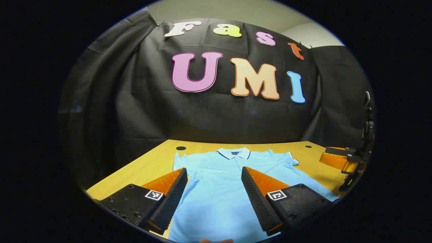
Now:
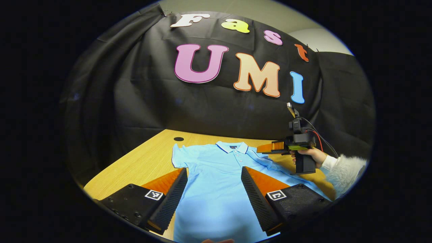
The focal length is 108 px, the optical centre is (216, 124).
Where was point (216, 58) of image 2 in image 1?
[212, 66]
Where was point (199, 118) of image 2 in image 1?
[200, 126]
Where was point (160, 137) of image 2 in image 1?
[162, 146]
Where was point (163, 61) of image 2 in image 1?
[161, 72]
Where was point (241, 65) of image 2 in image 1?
[236, 70]
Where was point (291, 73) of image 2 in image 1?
[288, 73]
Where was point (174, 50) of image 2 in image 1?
[170, 60]
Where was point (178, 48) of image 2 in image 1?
[173, 58]
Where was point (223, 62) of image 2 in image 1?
[219, 68]
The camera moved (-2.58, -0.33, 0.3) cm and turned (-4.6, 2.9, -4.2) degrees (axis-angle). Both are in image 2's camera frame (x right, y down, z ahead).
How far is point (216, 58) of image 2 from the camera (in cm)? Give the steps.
In image 1: (212, 66)
Lens distortion: too large to triangulate
Estimated depth ~ 53.5 cm
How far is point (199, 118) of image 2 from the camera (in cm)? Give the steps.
In image 1: (200, 126)
Lens distortion: small
Without the rotation = (200, 126) rotated by (4.6, -2.9, 4.2) degrees = (195, 116)
Disparity in x = 195 - 199 = -4 px, too small to triangulate
Estimated depth ~ 61.8 cm
